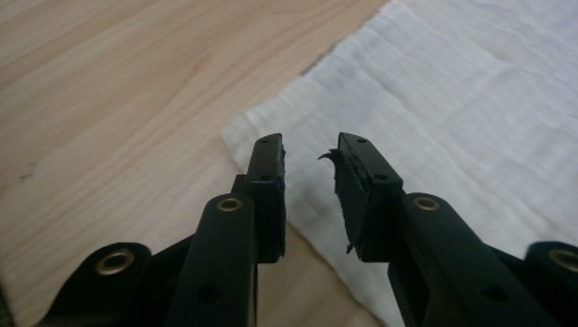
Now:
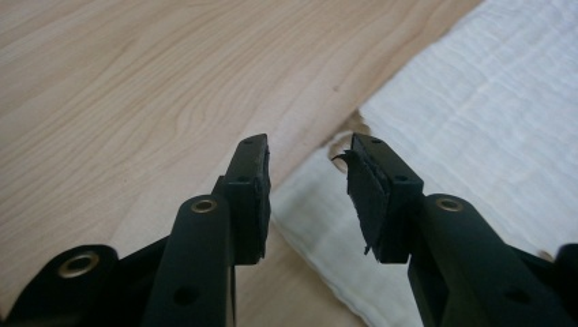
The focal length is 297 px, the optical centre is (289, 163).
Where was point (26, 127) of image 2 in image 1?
[82, 167]
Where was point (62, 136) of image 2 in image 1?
[124, 184]
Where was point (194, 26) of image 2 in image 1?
[283, 41]
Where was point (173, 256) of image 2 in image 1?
on the gripper
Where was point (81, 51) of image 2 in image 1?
[144, 68]
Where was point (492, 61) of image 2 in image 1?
out of view
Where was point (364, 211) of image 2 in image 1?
on the gripper
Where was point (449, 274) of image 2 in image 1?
on the gripper
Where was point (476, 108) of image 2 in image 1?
out of view
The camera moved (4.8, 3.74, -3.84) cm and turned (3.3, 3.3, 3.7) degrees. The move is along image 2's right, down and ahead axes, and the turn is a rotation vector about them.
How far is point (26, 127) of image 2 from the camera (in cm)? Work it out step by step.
Same point in image 1: (82, 167)
Lens distortion: small
Without the rotation = (82, 167) rotated by (-3.3, -3.3, -3.7) degrees = (56, 199)
Shift in y = 199 − 127 = 72 px
Pixels from centre = 199 − 163 = 36 px
Depth = (focal length × move down − pixels from centre × move ahead) / shift = (297 × 3.74 − 36 × (-3.84)) / 72 = (1110.78 − (-138.24)) / 72 = 1249.02 / 72 = 17.3 cm
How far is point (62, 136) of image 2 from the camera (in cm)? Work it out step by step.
Same point in image 1: (124, 184)
Lens distortion: small
Without the rotation = (124, 184) rotated by (-3.3, -3.3, -3.7) degrees = (102, 214)
Shift in y = 214 − 136 = 78 px
Pixels from centre = 214 − 163 = 51 px
Depth = (focal length × move down − pixels from centre × move ahead) / shift = (297 × 3.74 − 51 × (-3.84)) / 78 = (1110.78 − (-195.84)) / 78 = 1306.62 / 78 = 16.8 cm
